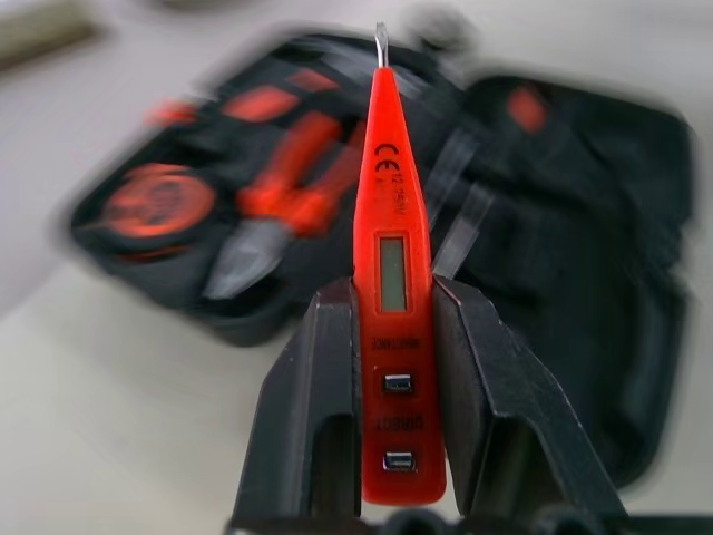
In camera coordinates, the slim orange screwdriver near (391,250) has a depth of nine centimetres.
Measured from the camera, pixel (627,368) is seventeen centimetres away.
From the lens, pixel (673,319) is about eighteen centimetres away.
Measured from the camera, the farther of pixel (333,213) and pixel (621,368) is pixel (333,213).
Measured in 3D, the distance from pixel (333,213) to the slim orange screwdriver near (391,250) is fourteen centimetres.
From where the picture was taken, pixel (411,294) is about nine centimetres away.
